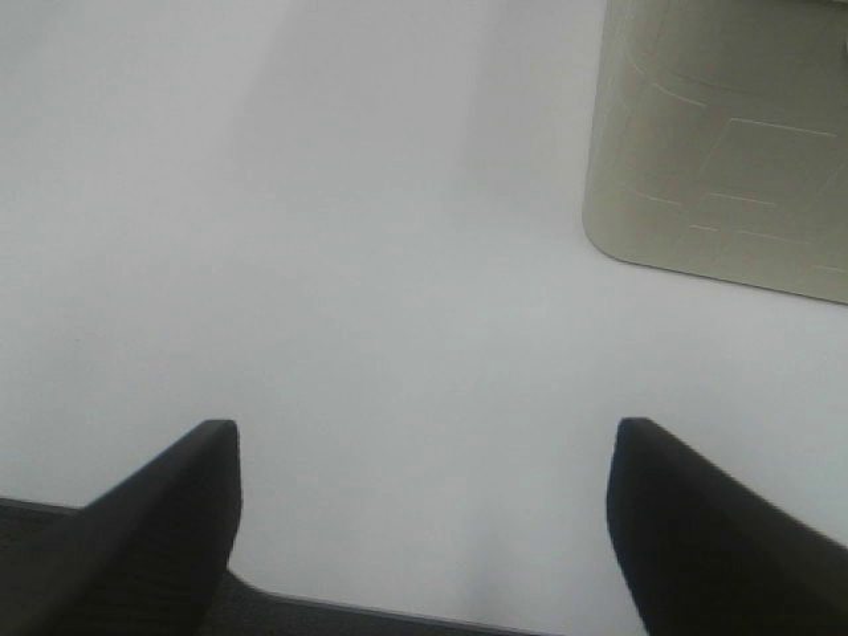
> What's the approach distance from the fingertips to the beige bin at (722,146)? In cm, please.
Approximately 19.0 cm.
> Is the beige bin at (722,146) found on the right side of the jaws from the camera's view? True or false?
true
